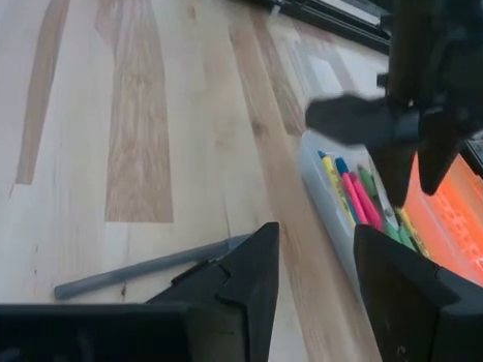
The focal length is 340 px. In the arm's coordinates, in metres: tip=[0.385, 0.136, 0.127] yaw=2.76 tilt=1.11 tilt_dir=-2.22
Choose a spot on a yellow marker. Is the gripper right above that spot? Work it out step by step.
Yellow marker: at (332, 175)
Spot straight below the gripper: (192, 338)
Error right in the picture ≈ 0.105 m
Error up in the picture ≈ 0.158 m
Picture right, in the arm's axes = (cos(yaw), sin(yaw)) = (cos(2.76), sin(2.76)) = (-0.928, 0.372)
Picture up, in the arm's axes = (-sin(yaw), cos(yaw)) = (-0.372, -0.928)
Move = error right × picture right + error up × picture up = 0.105 × (-0.928, 0.372) + 0.158 × (-0.372, -0.928) = (-0.156, -0.108) m
Goal = tip + move = (0.385, 0.136) + (-0.156, -0.108) = (0.229, 0.028) m
Length of the move = √((-0.156)² + (-0.108)²) = 0.190 m
Lined up (within 0.02 m)? 0.190 ≥ 0.02, so no
